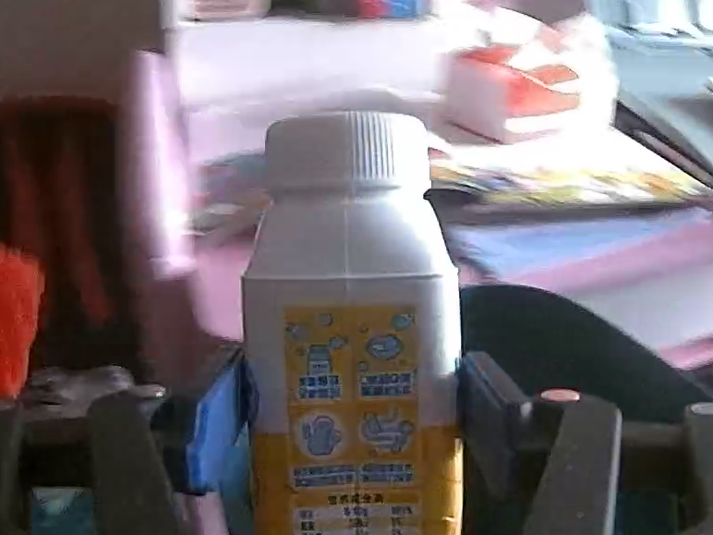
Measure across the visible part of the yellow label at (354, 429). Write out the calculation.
Actual size: about 3.0 cm
Endpoints: (288, 429), (456, 429)
Size in pixels = 456 - 288 = 168 px
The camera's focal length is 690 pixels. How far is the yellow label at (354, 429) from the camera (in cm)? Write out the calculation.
Distance = focal length * actual size / size in pixels = 690 * 3.0 / 168 = 12.3 cm
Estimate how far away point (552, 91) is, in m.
0.536
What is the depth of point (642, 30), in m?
0.803
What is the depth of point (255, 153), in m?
0.492
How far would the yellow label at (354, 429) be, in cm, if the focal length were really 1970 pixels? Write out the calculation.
Distance = focal length * actual size / size in pixels = 1970 * 3.0 / 168 = 35.2 cm
